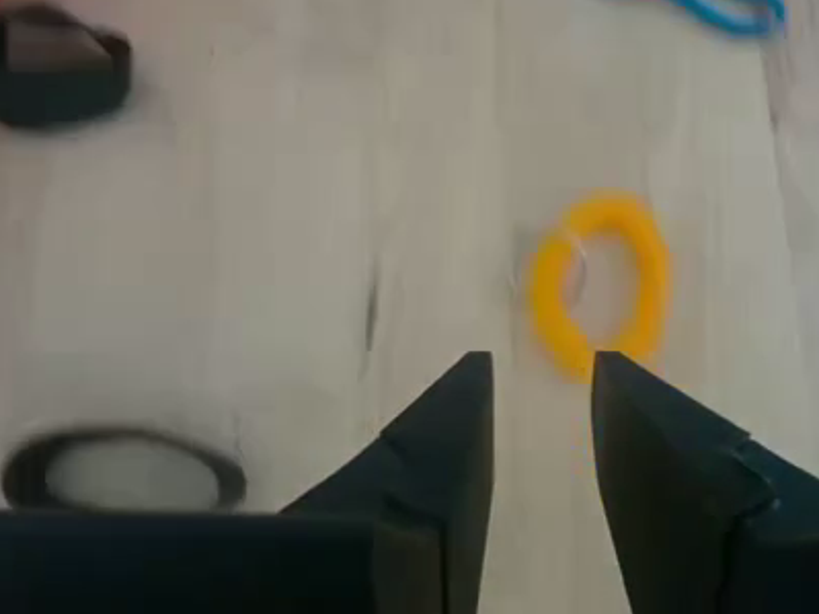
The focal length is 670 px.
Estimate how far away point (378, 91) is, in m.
0.216
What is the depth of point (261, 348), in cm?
19.2
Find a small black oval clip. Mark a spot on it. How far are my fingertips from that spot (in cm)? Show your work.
Where the fingertips would meet: pixel (540, 383), depth ≈ 11.0 cm
Small black oval clip: pixel (35, 66), depth ≈ 18.6 cm
Forward = object depth - fingertip depth = 18.6 - 11.0 = 7.6 cm
Right of the fingertips ≈ -13.5 cm
Down from the fingertips ≈ -7.6 cm
Straight-line distance = √(forward² + right² + down²) = √(7.6² + (-13.5)² + (-7.6)²) = 17.3 cm
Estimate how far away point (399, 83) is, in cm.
21.8
